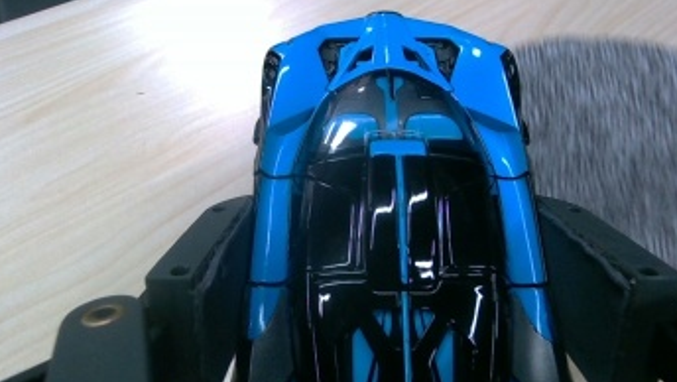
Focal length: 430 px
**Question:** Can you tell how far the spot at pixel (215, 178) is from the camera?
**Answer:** 24.0 centimeters

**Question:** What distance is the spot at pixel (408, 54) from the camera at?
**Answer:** 10.7 centimeters

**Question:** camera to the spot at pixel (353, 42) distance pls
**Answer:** 11.0 centimeters

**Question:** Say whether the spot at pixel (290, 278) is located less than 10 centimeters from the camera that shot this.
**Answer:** yes

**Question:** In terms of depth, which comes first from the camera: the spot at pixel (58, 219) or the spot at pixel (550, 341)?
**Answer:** the spot at pixel (550, 341)

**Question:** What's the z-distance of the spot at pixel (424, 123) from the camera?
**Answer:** 9.1 centimeters

